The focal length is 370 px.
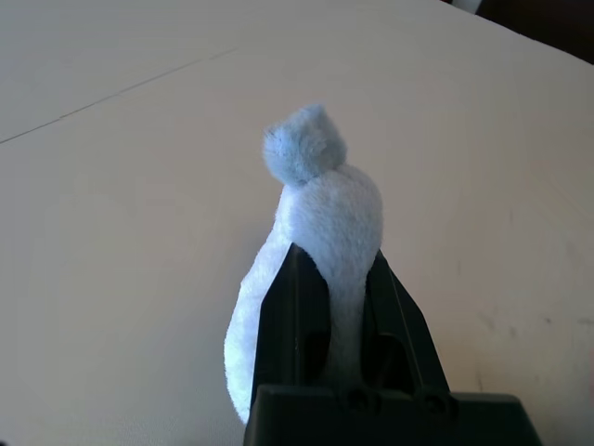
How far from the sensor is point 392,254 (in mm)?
247

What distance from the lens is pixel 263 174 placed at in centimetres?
27.0

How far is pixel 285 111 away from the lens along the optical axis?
1.027 ft

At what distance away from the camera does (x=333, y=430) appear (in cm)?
5.5
